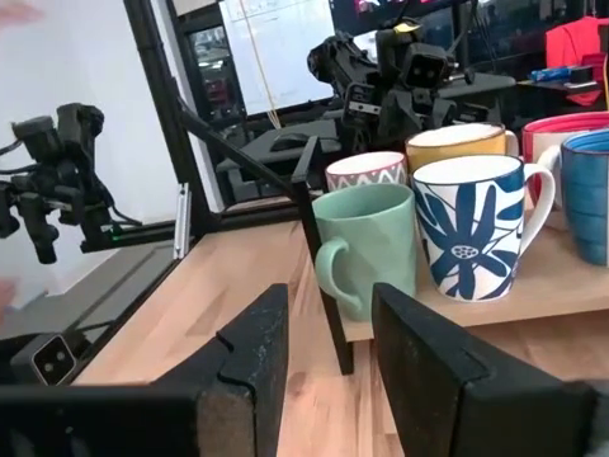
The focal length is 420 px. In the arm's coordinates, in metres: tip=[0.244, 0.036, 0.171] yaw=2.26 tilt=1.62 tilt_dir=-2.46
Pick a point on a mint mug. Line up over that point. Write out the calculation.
Mint mug: pixel (372, 254)
Going straight down, the gripper lands: below the image
Gap right in the image ≈ 0.035 m
Gap up in the image ≈ 0.194 m
Image right, in the arm's axes = (cos(yaw), sin(yaw)) = (cos(2.26), sin(2.26)) = (-0.636, 0.772)
Image up, in the arm's axes = (-sin(yaw), cos(yaw)) = (-0.772, -0.636)
Move = gap right · image right + gap up · image up = 0.035 · (-0.636, 0.772) + 0.194 · (-0.772, -0.636) = (-0.172, -0.096) m
Goal = tip + move = (0.244, 0.036) + (-0.172, -0.096) = (0.072, -0.060) m
Distance to move = √((-0.172)² + (-0.096)²) = 0.197 m
Lined up already (within 0.02 m)? 0.197 ≥ 0.02, so no
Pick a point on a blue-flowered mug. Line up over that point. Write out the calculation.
Blue-flowered mug: pixel (478, 229)
Going straight down, the gripper lands: below the image
Gap right in the image ≈ 0.116 m
Gap up in the image ≈ 0.194 m
Image right, in the arm's axes = (cos(yaw), sin(yaw)) = (cos(2.26), sin(2.26)) = (-0.636, 0.772)
Image up, in the arm's axes = (-sin(yaw), cos(yaw)) = (-0.772, -0.636)
Move = gap right · image right + gap up · image up = 0.116 · (-0.636, 0.772) + 0.194 · (-0.772, -0.636) = (-0.224, -0.034) m
Goal = tip + move = (0.244, 0.036) + (-0.224, -0.034) = (0.020, 0.002) m
Distance to move = √((-0.224)² + (-0.034)²) = 0.227 m
Lined up already (within 0.02 m)? 0.227 ≥ 0.02, so no
